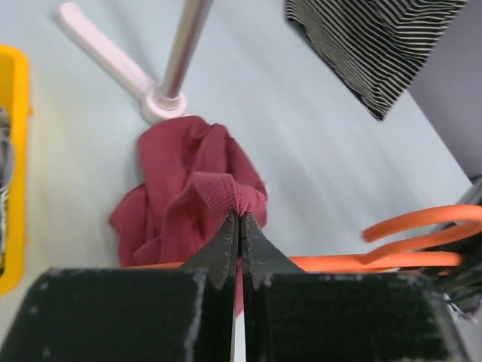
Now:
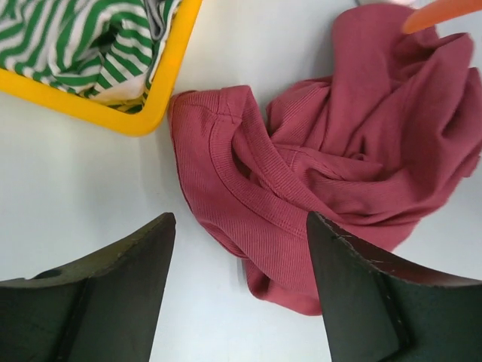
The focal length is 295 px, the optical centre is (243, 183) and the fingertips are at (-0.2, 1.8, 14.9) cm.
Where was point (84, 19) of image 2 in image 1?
out of view
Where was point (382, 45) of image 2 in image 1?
[174, 146]
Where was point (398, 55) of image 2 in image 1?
[188, 147]
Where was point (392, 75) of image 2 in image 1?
[186, 163]
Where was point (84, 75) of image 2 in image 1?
out of view
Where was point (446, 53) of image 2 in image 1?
[208, 140]
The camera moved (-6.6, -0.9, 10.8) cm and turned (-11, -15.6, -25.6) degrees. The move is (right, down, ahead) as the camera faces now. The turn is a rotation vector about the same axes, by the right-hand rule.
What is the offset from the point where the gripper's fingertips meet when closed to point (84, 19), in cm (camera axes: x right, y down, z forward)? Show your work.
Match in image 1: out of view, so can't triangulate
Estimated depth ≈ 14.7 cm
Right of the camera = (x - centre x) × depth / focal length = (84 - 243) × 14.7 / 295 = -7.9 cm
Down from the camera = (y - centre y) × depth / focal length = (19 - 183) × 14.7 / 295 = -8.2 cm
Offset = (right, down, depth) - fingertips = (-7.9, -8.2, 14.7) - (-0.2, 1.8, 14.9) = (-7.7, -10.0, -0.2) cm
If I closed now, would that point be between the fingertips? no
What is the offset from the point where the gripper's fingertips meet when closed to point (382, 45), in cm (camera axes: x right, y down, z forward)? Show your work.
Match in image 1: (174, 146)
Lens distortion: small
With the camera's turn undone = (174, 146) rotated by (11, 15.6, 25.6) degrees = (288, 79)
Disparity in x = 288 - 382 = -94 px
Pixels from centre = 288 - 243 = 45 px
Depth = (focal length × move right - pixels from centre × move ahead) / disparity = (295 × (-6.6) - 45 × 10.8) / (-94) = (-1947 - 486) / (-94) = -2433 / (-94) = 25.9 cm
Right of the camera ≈ 12.4 cm
Down from the camera ≈ -12.3 cm
Offset = (right, down, depth) - fingertips = (12.4, -12.3, 25.9) - (-0.2, 1.8, 14.9) = (12.6, -14.1, 11.0) cm
If I closed now, would that point be between the fingertips? no
